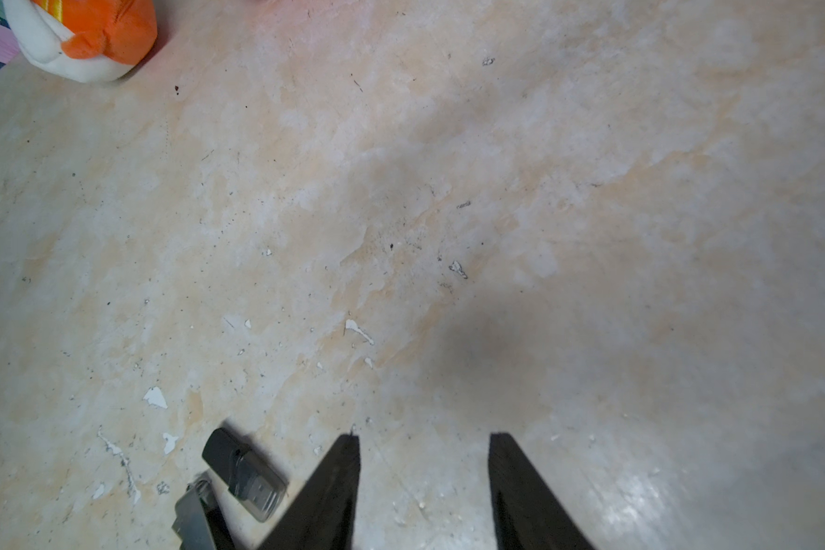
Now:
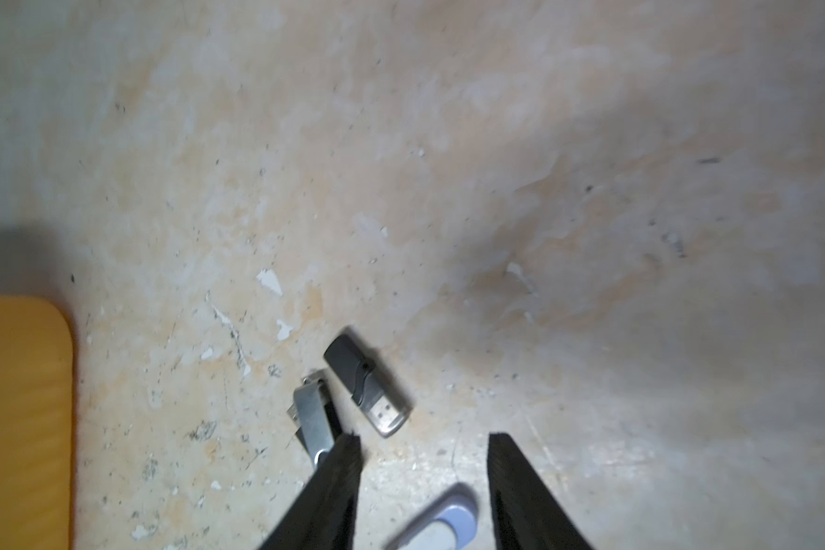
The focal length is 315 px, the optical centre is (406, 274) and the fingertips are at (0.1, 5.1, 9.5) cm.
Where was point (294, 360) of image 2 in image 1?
[180, 469]
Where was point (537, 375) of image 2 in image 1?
[385, 413]
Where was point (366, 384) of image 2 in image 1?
[239, 471]
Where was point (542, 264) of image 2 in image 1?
[370, 314]
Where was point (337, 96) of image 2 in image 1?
[203, 226]
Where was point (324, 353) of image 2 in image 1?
[202, 453]
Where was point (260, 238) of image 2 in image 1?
[146, 360]
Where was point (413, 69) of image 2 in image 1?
[256, 192]
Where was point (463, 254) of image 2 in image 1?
[311, 324]
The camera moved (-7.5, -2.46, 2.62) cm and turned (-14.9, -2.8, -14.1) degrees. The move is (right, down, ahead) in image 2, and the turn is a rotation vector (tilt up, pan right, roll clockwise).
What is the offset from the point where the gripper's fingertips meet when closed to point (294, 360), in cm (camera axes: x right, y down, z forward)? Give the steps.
In image 1: (180, 469)
Lens distortion: small
Without the rotation = (180, 469) rotated by (14.9, 2.8, 14.1) degrees = (195, 317)
Parallax in x = 195 − 294 = -99 px
Pixels from centre = 195 − 406 = -211 px
Depth = (focal length × move right − pixels from centre × move ahead) ÷ parallax = (315 × (-7.5) − (-211) × 2.62) ÷ (-99) = (-2362.5 − (-552.82)) ÷ (-99) = -1809.68 ÷ (-99) = 18.3 cm
Right of the camera ≈ -6.6 cm
Down from the camera ≈ 4.7 cm
From the fingertips = (right, down, depth) − fingertips = (-6.6, 4.7, 18.3) − (0.1, 5.1, 9.5) = (-6.7, -0.4, 8.8) cm
Would the fingertips close on that exact spot? no
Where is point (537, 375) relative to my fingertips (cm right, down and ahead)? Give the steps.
In image 1: (385, 413)
Lens distortion: small
Without the rotation = (385, 413) rotated by (14.9, 2.8, 14.1) degrees = (380, 317)
Parallax in x = 380 − 537 = -157 px
Pixels from centre = 380 − 406 = -26 px
Depth = (focal length × move right − pixels from centre × move ahead) ÷ parallax = (315 × (-7.5) − (-26) × 2.62) ÷ (-157) = (-2362.5 − (-68.12)) ÷ (-157) = -2294.38 ÷ (-157) = 14.6 cm
Right of the camera ≈ 6.1 cm
Down from the camera ≈ 4.4 cm
From the fingertips = (right, down, depth) − fingertips = (6.1, 4.4, 14.6) − (0.1, 5.1, 9.5) = (6.0, -0.7, 5.1) cm
Would the fingertips close on that exact spot? no
